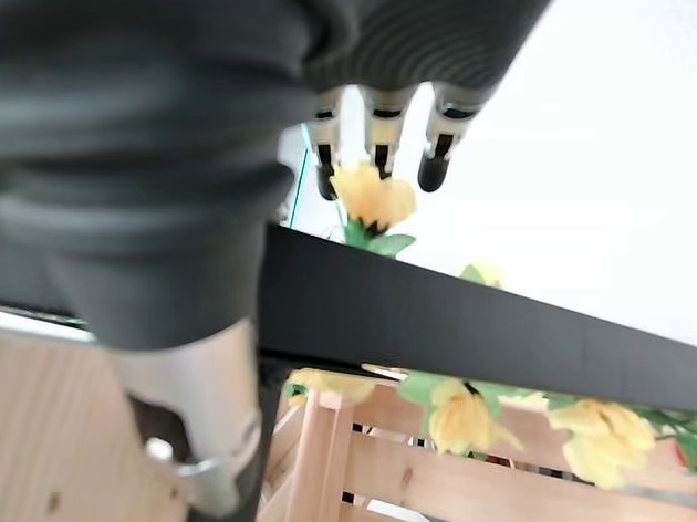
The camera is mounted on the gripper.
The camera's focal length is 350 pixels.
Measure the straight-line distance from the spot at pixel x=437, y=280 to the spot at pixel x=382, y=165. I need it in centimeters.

6.6 cm

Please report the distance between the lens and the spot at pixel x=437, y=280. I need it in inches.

5.1 in

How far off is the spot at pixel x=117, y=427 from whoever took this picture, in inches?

3.6 in

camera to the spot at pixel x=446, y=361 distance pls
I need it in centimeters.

12.1 cm

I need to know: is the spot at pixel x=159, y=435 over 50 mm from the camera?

yes

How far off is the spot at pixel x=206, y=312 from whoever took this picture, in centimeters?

5.9 cm

